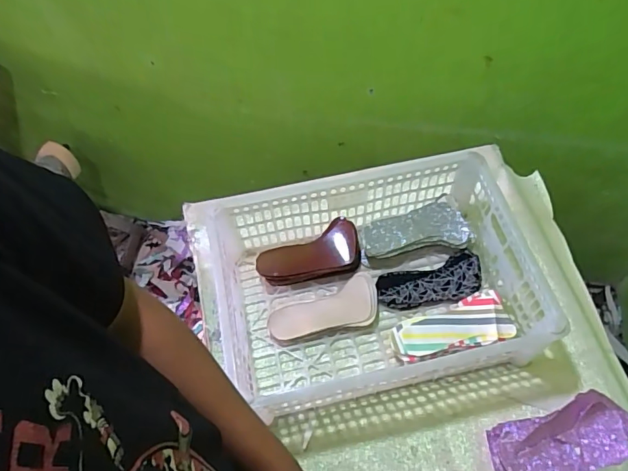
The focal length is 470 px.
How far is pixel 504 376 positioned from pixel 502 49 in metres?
0.602

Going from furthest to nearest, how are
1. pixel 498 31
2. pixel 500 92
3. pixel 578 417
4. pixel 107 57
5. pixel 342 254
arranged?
pixel 107 57 > pixel 500 92 > pixel 498 31 > pixel 342 254 > pixel 578 417

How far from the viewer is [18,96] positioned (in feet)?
4.148

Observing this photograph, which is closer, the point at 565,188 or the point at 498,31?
the point at 498,31

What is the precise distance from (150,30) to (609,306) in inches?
58.76

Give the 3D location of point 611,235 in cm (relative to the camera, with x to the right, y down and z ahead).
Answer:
(81.1, 0.1, 127.3)

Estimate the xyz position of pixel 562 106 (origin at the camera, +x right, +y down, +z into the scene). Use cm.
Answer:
(50.2, -25.9, 95.9)

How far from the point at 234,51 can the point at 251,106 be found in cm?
13.2

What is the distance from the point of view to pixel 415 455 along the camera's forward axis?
25.34 inches

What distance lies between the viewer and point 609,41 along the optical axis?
83.2cm

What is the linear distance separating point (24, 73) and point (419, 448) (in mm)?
1245

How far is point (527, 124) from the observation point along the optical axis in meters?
1.013

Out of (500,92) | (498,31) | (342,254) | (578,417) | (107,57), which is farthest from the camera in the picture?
(107,57)

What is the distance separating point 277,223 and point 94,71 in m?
0.677

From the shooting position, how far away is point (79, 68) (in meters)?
1.129

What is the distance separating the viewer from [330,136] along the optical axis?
1.171 m

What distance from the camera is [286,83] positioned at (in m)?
1.101

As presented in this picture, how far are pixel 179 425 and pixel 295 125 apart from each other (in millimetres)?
912

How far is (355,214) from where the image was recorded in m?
0.789

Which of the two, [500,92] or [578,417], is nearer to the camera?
[578,417]

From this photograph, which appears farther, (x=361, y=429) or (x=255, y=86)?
(x=255, y=86)

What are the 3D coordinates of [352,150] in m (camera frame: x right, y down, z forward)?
(0.098, -0.214, 1.202)

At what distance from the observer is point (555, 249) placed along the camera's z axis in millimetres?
835
